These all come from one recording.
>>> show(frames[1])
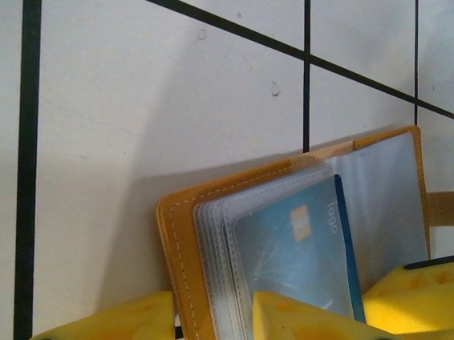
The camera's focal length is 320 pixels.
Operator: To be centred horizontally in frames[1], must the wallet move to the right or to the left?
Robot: Left
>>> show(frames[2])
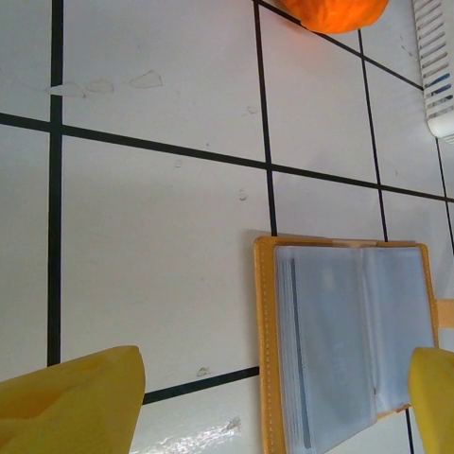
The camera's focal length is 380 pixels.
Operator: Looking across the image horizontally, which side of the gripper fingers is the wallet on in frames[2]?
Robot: Right
